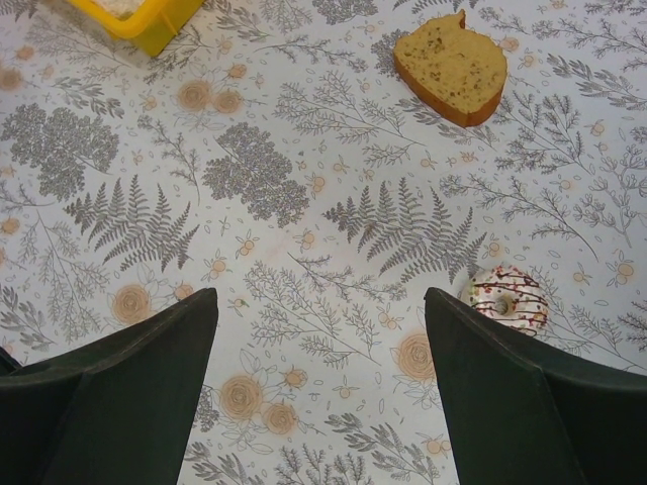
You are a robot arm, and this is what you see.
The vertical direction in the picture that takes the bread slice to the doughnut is down.
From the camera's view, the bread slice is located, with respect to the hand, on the right.
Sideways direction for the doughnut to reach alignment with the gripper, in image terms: left.
